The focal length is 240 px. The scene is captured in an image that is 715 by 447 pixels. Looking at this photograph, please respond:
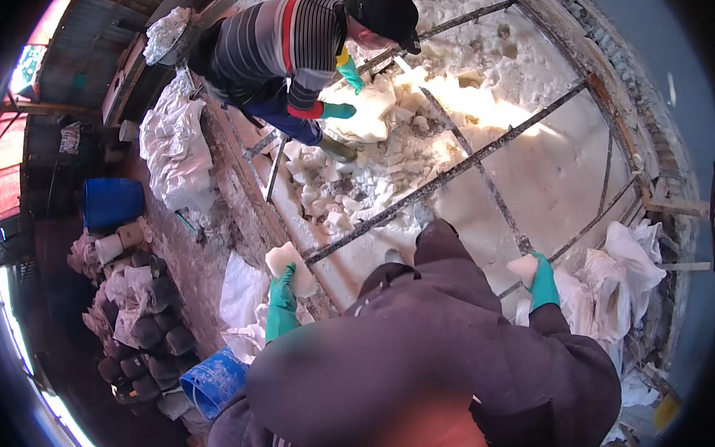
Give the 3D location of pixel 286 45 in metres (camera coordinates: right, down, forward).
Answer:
(-0.196, -0.484, 0.512)

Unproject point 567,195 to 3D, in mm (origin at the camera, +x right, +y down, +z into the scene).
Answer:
(1304, -163, 1088)

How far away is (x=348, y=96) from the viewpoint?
1169mm

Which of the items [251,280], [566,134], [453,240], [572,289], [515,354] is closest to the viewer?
[515,354]

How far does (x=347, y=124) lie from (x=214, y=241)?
157.7 centimetres

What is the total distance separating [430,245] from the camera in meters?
0.698

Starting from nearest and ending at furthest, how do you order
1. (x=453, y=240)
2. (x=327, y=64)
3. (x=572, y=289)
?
(x=327, y=64) → (x=453, y=240) → (x=572, y=289)

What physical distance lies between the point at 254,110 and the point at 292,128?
8.51 inches

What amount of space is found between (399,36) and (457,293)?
686 millimetres

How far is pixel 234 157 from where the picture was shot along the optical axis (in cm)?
150.2

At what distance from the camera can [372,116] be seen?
1.211 meters

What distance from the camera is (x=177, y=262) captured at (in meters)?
2.141

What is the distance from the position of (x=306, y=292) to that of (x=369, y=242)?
0.803 meters

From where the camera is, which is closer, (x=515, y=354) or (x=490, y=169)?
(x=515, y=354)

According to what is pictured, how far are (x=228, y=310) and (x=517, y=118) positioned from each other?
2.746 meters

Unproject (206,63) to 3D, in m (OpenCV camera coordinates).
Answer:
(-0.507, -0.530, 0.564)

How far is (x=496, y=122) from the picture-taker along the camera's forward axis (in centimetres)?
116.3

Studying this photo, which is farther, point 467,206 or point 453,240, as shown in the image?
point 467,206

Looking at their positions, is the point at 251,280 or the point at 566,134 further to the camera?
the point at 251,280

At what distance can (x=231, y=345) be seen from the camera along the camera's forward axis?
136.0 cm

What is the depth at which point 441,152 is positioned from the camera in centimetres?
131.1

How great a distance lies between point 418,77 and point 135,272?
316.1 cm

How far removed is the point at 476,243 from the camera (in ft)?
4.157
